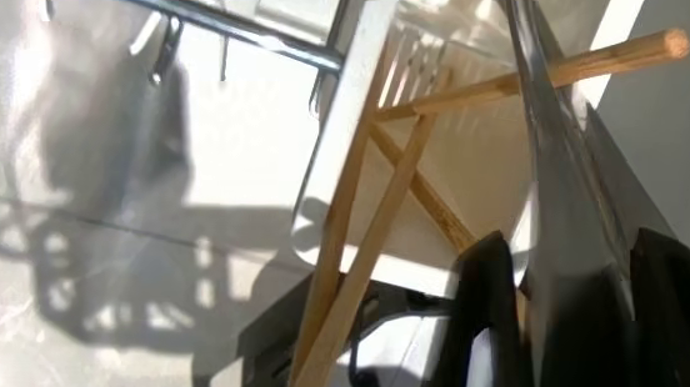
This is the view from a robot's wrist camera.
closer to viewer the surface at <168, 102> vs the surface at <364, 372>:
The surface at <364, 372>.
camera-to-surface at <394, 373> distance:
69.2 centimeters.
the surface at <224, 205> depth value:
86.6 centimeters.
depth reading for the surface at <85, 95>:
82.6 centimeters.
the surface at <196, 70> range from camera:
82.3 centimeters.
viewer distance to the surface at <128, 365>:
93.2 centimeters.
